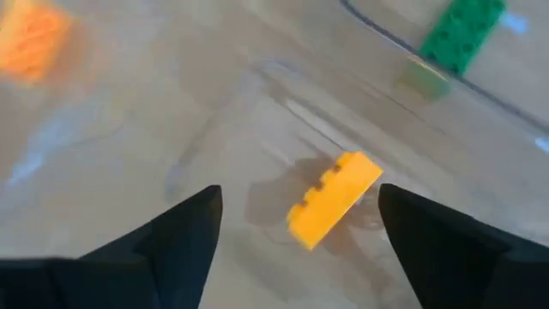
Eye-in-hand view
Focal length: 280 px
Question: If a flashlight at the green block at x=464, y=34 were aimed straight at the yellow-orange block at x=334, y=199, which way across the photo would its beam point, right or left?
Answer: left

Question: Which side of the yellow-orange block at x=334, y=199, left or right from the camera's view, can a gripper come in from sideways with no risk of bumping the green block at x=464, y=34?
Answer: left

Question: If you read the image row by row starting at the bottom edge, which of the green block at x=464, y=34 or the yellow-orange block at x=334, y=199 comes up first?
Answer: the yellow-orange block

